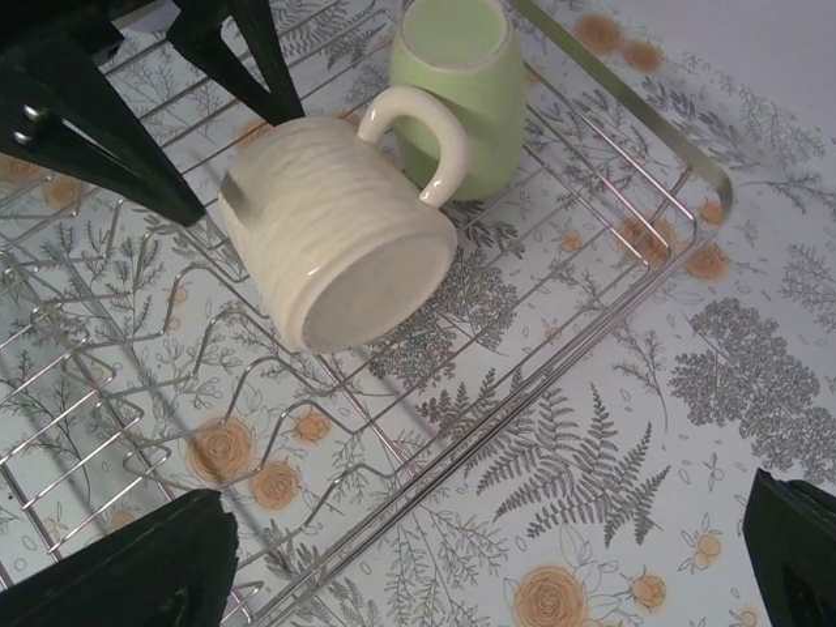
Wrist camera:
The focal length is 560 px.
- forward gap from the fingertips along the tool axis to the pale green cup located at column 455, row 46: 23.5 centimetres.
- the pale green cup located at column 455, row 46 in-plane end effector correction: Left by 2.6 centimetres, up by 7.5 centimetres.
- claw tip to the mug located at column 344, row 238 distance: 17.4 centimetres.
